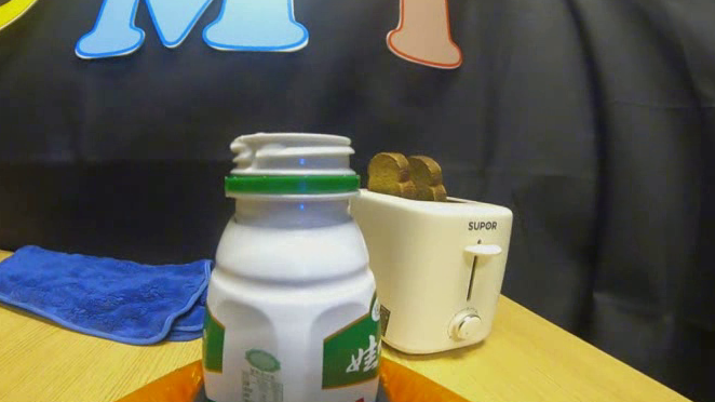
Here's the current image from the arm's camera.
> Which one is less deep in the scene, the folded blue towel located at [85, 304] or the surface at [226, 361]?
the surface at [226, 361]
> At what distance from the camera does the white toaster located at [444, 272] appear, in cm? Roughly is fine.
~29 cm
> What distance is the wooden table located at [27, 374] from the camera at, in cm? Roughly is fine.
~14 cm
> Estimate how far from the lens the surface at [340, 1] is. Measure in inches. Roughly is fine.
~18 in
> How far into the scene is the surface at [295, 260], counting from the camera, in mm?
~84 mm
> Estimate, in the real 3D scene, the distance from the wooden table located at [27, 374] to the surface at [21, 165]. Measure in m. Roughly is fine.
~0.40 m
